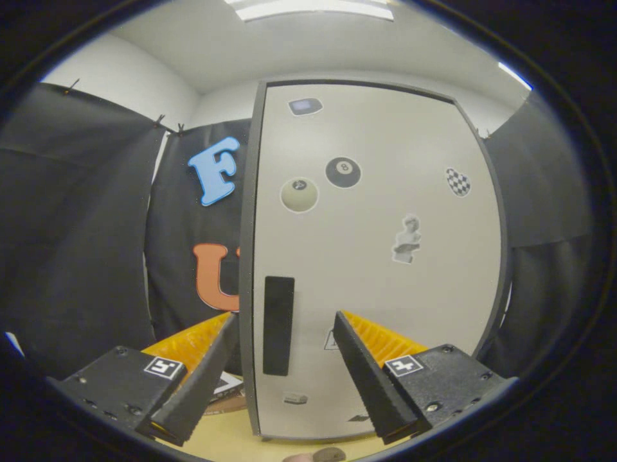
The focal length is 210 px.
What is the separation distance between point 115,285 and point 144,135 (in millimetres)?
972

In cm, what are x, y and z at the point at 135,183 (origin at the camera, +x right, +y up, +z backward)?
(-89.7, 31.1, -81.3)

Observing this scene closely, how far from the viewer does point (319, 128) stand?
25.8 centimetres

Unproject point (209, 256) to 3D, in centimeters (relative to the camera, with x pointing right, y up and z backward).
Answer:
(-45.4, -13.7, -89.1)

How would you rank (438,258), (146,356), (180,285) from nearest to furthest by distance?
1. (146,356)
2. (438,258)
3. (180,285)

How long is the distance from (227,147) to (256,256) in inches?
39.31

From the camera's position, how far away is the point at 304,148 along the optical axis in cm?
25.4

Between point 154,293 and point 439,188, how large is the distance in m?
1.247

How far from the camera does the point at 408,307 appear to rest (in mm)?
214

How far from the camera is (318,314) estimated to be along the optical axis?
0.222 m

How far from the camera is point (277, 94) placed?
277 millimetres

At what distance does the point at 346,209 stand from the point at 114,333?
3.913 ft

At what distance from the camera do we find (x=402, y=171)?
241mm

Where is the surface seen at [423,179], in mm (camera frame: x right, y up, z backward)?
(150, 77, -237)

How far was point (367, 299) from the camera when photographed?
0.220 metres

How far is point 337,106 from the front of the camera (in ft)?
0.866

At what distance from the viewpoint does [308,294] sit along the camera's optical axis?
0.742ft

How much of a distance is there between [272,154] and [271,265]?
6.42 inches

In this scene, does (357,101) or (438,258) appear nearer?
(438,258)

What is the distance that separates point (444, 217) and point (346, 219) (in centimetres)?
13.1

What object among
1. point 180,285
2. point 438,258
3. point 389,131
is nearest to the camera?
point 438,258

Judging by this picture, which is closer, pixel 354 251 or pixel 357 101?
pixel 354 251

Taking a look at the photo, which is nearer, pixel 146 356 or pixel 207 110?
pixel 146 356
